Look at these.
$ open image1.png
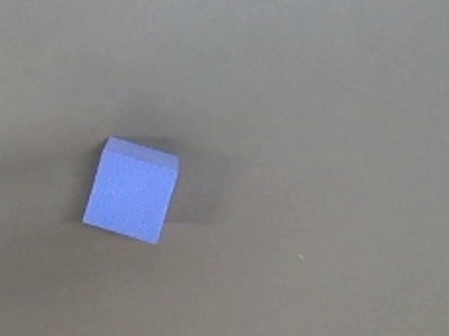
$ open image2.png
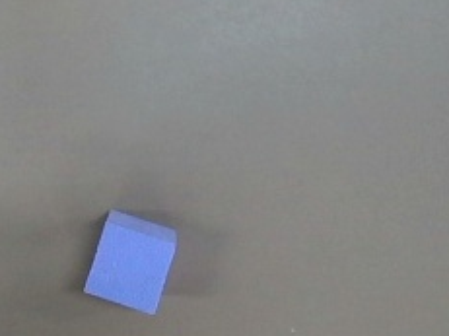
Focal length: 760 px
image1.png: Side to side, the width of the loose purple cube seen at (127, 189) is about 62 mm.
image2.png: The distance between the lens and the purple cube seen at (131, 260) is 599 mm.
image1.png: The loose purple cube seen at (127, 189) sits 573 mm from the camera.
